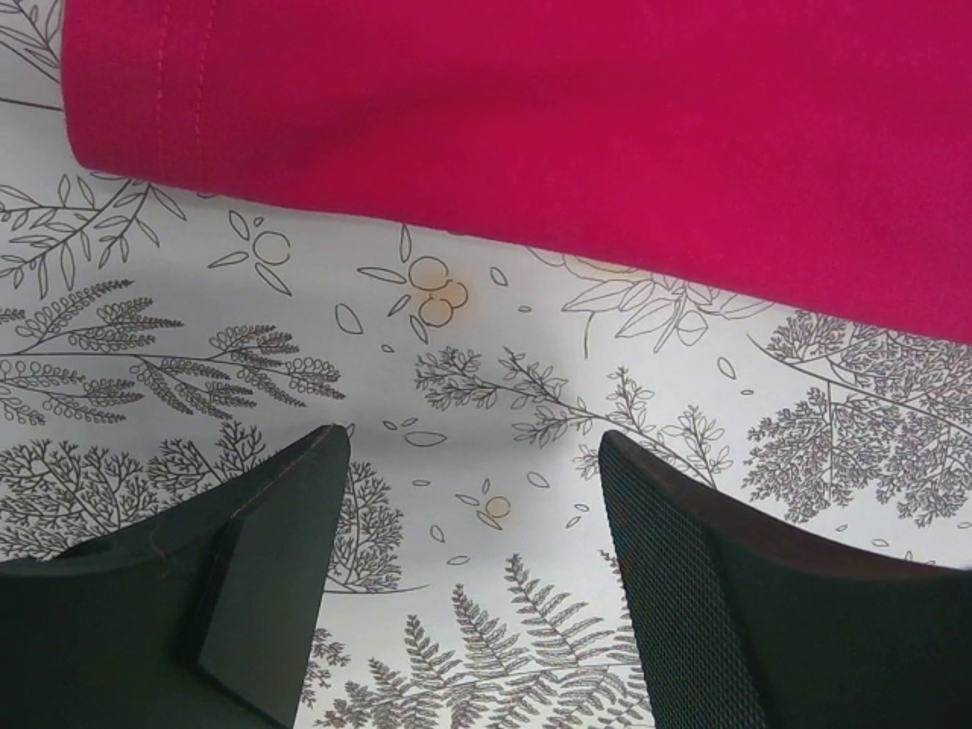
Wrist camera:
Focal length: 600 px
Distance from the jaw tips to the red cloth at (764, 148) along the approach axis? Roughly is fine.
5 centimetres
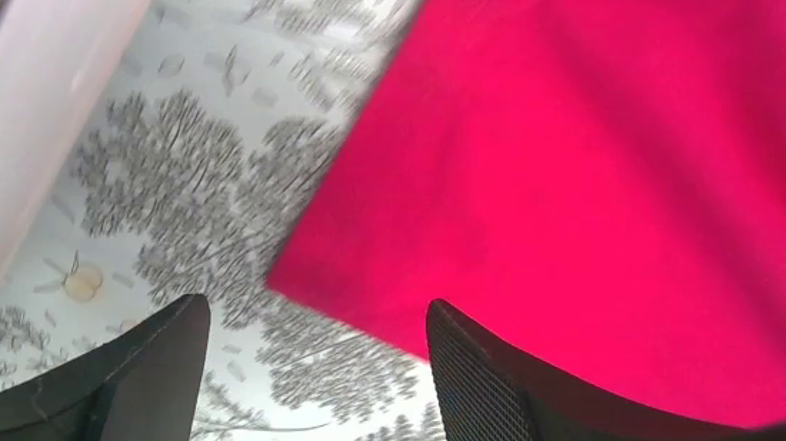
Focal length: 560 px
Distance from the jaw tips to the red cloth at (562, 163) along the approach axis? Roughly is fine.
5 centimetres
